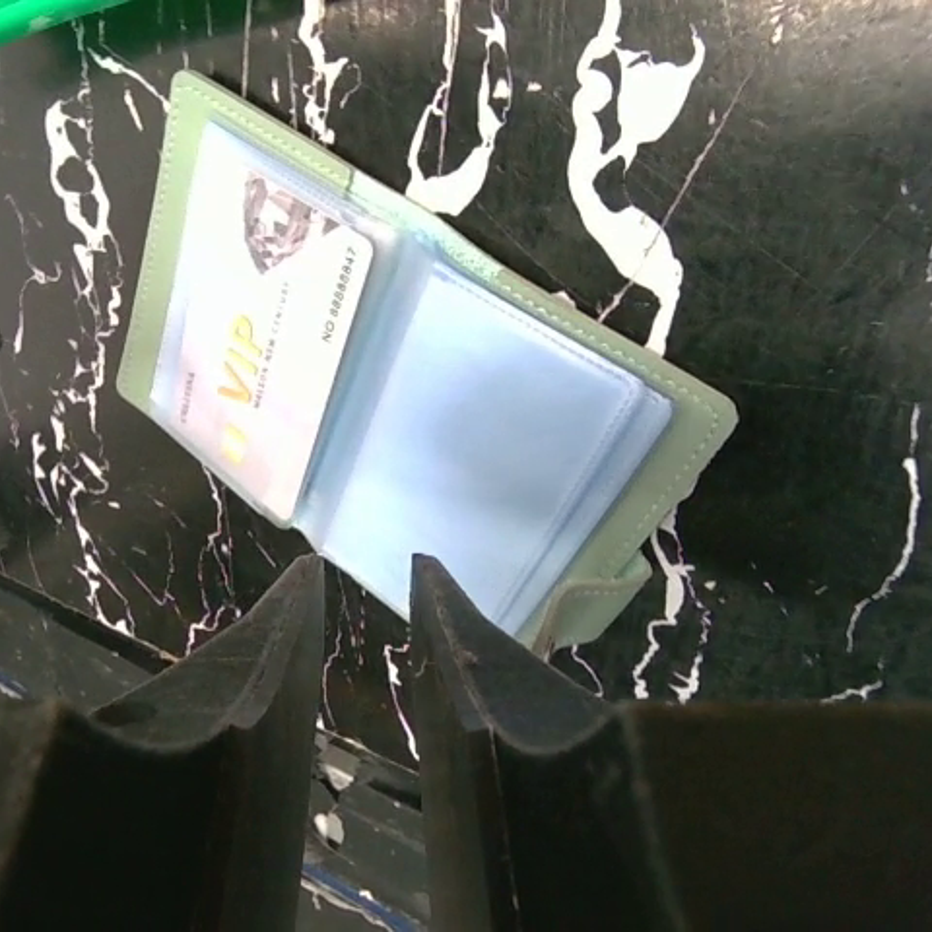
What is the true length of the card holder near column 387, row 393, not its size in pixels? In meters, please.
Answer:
0.158 m
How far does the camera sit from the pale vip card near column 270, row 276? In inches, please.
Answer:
7.7 in
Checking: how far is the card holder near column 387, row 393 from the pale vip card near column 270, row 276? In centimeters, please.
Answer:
4.3 cm
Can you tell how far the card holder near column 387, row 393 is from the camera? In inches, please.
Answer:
7.4 in
